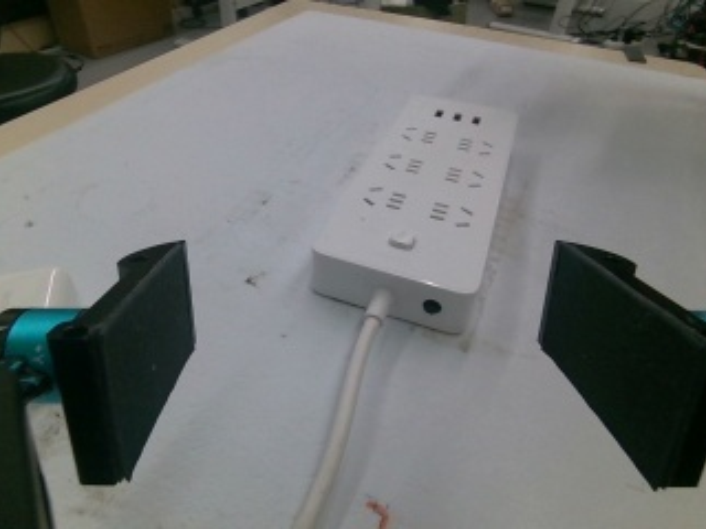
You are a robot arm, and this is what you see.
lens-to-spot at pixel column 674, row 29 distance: 2104 millimeters
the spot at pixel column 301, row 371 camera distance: 221 millimeters
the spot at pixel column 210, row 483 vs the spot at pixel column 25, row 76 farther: the spot at pixel column 25, row 76
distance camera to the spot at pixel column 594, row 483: 192 millimeters
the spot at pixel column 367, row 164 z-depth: 310 millimeters
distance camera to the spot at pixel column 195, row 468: 182 millimeters
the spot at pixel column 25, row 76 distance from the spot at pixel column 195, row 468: 1287 millimeters
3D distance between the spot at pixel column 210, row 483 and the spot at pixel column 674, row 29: 2622 millimeters
